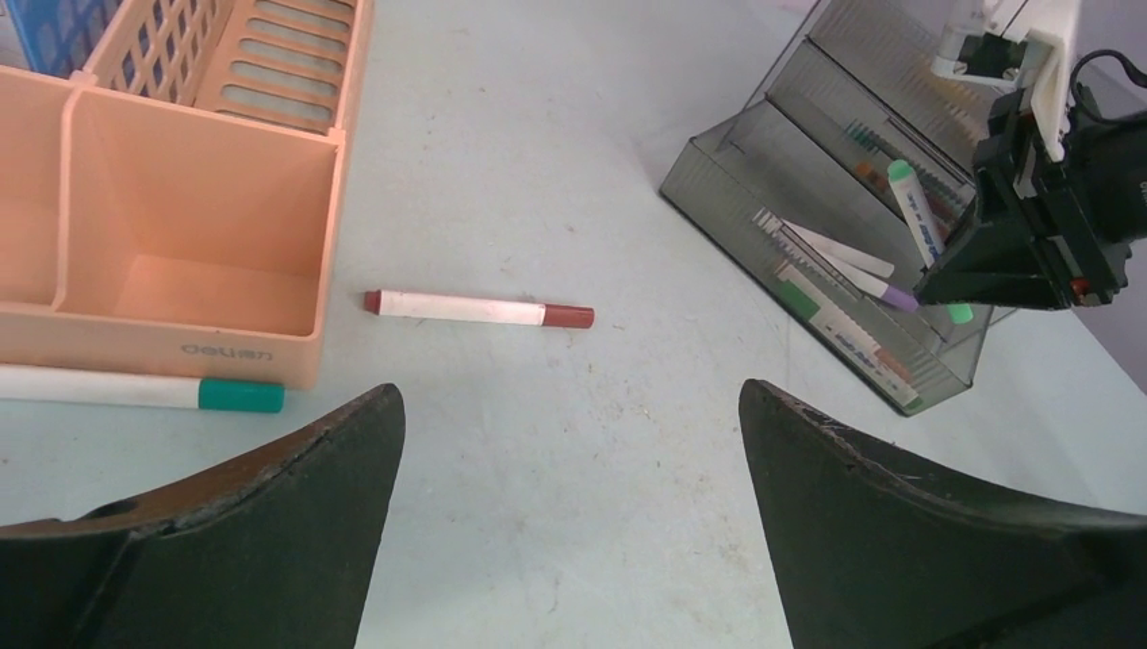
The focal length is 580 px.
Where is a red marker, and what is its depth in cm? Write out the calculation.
Pixel: (388, 303)
Edge pixels: (364, 301), (593, 318)
Apparent span = √((593 - 364)² + (318 - 301)²) = 230 px
Real span ≈ 12.2 cm
Distance from the camera = focal length · real span / apparent span = 580 · 12.2 / 230 = 30.8 cm
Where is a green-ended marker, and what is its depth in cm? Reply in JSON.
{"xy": [901, 175], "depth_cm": 34.9}
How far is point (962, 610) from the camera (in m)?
0.064
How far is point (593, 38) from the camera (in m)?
0.532
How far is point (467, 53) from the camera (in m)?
0.444
